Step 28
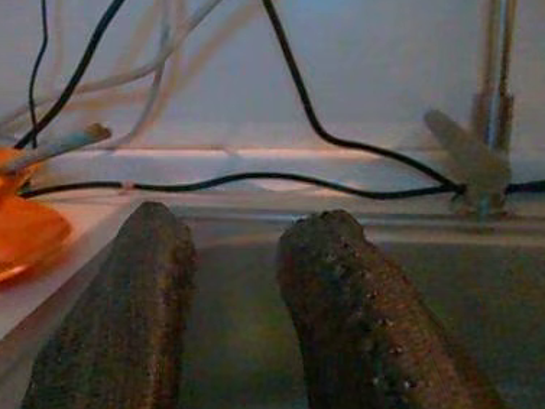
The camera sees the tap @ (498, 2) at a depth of 0.41m.
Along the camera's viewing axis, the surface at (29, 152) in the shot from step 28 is 0.33m out.
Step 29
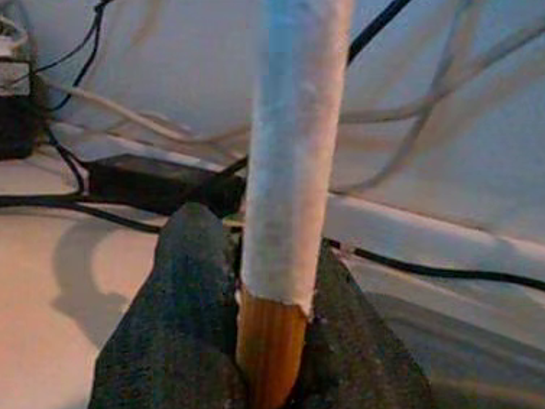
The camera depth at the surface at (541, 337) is 0.34m.
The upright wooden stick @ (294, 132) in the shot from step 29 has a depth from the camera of 0.06m.
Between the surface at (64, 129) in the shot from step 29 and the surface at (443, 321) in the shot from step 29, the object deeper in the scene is the surface at (64, 129) in the shot from step 29.
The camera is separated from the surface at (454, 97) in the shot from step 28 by 0.47m.
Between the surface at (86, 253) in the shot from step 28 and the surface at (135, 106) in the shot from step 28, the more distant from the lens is the surface at (135, 106) in the shot from step 28.
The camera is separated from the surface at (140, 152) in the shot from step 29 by 0.53m.
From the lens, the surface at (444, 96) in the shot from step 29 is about 0.37m away.
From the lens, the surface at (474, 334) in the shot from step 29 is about 0.33m away.
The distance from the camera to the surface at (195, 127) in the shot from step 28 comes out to 0.51m.
